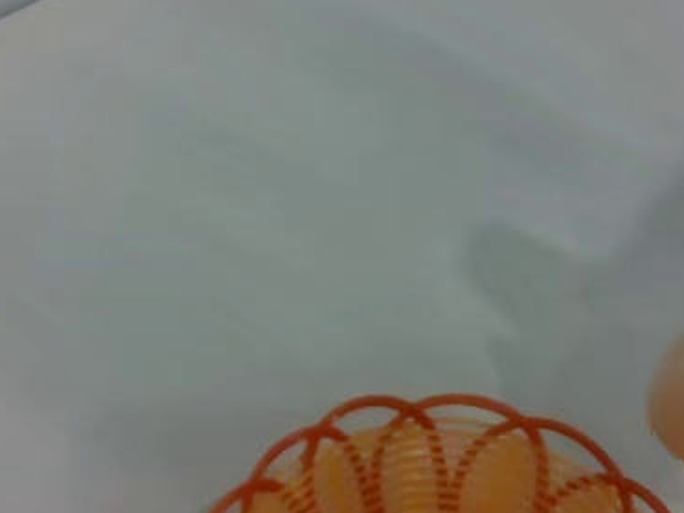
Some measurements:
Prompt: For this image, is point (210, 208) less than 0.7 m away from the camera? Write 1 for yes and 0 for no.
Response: 1

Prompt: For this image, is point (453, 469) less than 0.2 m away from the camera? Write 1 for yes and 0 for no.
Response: 0

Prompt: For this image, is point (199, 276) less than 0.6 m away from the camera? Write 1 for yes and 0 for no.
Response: 1

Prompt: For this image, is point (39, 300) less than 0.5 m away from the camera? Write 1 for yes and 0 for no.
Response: 1

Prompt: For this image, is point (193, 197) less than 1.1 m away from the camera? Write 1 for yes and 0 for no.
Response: 1

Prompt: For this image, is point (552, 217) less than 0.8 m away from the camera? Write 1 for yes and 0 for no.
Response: 1

